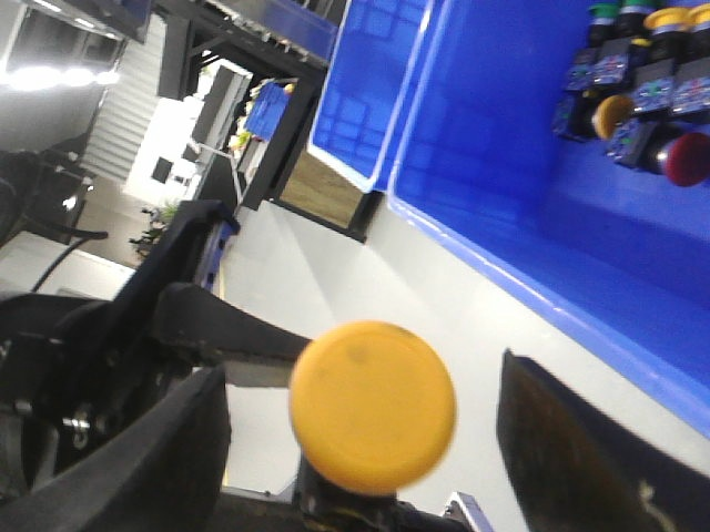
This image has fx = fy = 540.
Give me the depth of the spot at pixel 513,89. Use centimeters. The spot at pixel 513,89 sits about 51.3 centimeters away.
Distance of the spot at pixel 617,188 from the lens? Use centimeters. 46.4 centimeters from the camera.
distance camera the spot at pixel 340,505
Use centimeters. It's 14.9 centimeters away.
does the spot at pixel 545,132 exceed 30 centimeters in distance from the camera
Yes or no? yes
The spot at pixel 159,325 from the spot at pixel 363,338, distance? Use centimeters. Best guess: 8.5 centimeters.
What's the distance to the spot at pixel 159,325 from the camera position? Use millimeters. 181 millimeters from the camera.
